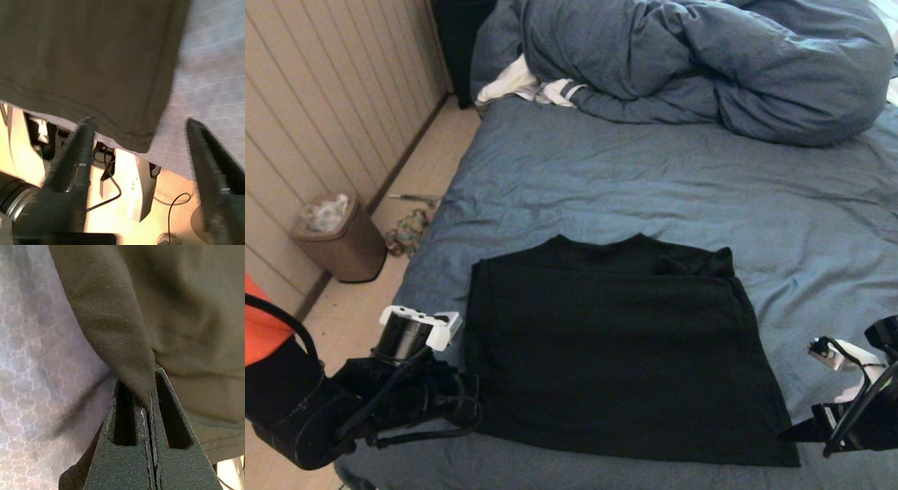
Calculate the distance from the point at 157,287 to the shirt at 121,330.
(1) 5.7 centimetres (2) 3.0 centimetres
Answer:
(2)
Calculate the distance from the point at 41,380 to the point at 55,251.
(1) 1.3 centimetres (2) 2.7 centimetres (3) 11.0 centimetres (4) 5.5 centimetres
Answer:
(4)
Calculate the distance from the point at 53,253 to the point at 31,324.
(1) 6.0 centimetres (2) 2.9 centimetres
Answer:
(2)
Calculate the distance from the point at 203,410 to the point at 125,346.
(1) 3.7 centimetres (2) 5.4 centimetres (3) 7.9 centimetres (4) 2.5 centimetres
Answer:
(3)
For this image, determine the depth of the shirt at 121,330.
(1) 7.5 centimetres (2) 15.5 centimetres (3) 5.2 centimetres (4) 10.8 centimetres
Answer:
(4)
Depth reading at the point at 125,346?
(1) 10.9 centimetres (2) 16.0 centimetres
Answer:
(1)
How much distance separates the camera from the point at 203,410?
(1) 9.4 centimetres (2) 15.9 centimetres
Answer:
(2)
